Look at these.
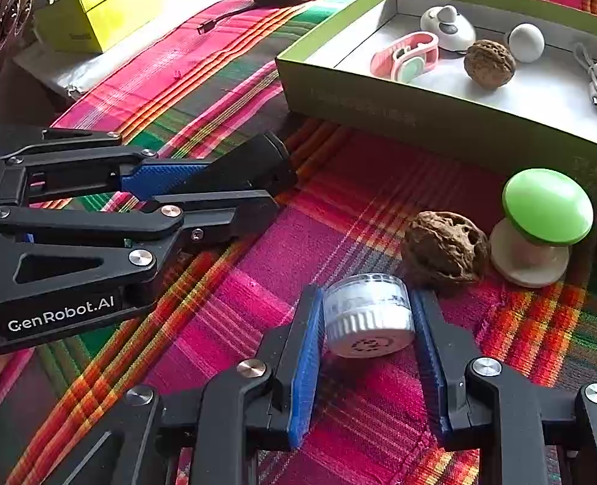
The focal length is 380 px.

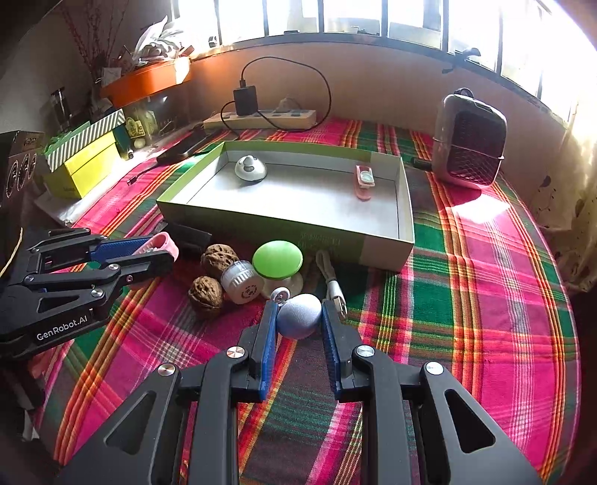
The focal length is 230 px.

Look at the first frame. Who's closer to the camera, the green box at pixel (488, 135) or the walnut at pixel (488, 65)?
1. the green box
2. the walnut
1
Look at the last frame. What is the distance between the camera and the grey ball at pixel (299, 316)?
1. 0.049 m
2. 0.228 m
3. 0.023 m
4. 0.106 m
4
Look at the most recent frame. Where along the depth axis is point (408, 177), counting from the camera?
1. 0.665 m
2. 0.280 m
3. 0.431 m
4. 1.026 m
2
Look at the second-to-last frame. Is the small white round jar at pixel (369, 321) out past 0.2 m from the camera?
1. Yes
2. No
2
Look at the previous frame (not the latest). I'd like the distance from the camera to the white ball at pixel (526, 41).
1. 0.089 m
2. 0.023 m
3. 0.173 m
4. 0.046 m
3
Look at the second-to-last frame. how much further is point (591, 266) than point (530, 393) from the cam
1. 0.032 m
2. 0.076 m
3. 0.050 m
3
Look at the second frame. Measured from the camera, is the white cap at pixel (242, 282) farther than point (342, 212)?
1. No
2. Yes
1
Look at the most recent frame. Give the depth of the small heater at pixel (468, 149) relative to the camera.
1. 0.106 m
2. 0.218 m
2
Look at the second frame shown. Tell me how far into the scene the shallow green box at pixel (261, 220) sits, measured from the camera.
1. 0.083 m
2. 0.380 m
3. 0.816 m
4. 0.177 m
4
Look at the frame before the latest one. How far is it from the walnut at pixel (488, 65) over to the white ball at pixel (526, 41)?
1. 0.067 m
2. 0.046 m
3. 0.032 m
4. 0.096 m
2
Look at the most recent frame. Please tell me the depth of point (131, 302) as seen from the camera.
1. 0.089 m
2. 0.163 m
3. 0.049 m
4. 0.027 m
2
